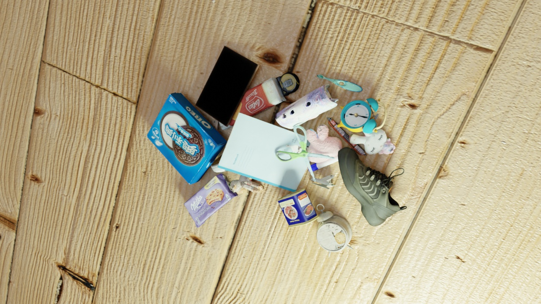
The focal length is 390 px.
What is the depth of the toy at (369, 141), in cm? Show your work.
Opposite edges: (350, 142), (386, 135)
True size across the line of sight: about 10.3 cm
Size in the image = sqrt((386 - 350)^2 + (142 - 135)^2) = 37 px
Depth = focal length * true size / size in the image = 390 * 10.3 / 37 = 108.6 cm
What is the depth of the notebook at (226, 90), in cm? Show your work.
Opposite edges: (242, 55), (212, 117)
True size across the line of sight: about 21.2 cm
Size in the image = sqrt((242 - 212)^2 + (117 - 55)^2) = 69 px
Depth = focal length * true size / size in the image = 390 * 21.2 / 69 = 119.8 cm
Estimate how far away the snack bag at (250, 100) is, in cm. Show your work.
Opposite edges: (220, 124), (283, 94)
True size across the line of sight: about 21.4 cm
Size in the image = sqrt((283 - 220)^2 + (124 - 94)^2) = 70 px
Depth = focal length * true size / size in the image = 390 * 21.4 / 70 = 119.2 cm
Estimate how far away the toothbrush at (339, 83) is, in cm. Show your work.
Opposite edges: (316, 76), (362, 89)
True size across the line of sight: about 13.2 cm
Size in the image = sqrt((362 - 316)^2 + (89 - 76)^2) = 48 px
Depth = focal length * true size / size in the image = 390 * 13.2 / 48 = 107.2 cm
